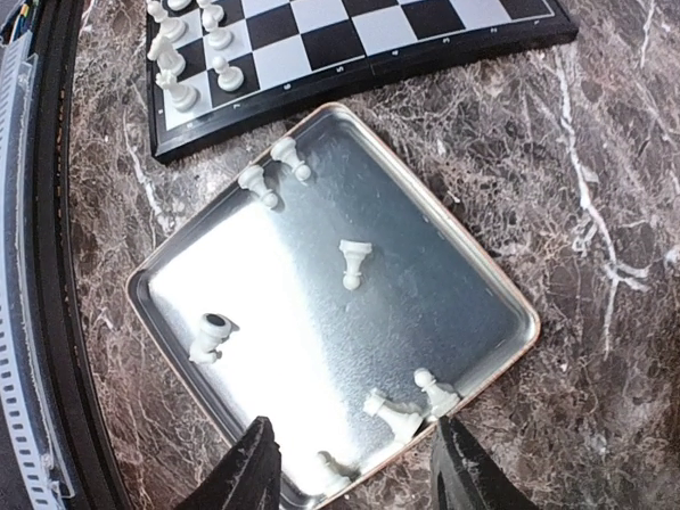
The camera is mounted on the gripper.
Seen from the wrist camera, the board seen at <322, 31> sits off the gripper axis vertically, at 10.8cm up.
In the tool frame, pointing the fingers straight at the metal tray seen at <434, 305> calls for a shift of 4.0cm right and 2.8cm down.
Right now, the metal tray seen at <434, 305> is 11.0cm from the gripper tips.
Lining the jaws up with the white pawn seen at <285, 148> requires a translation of 3.8cm left and 4.2cm up.
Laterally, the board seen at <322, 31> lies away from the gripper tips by 2.0cm left.
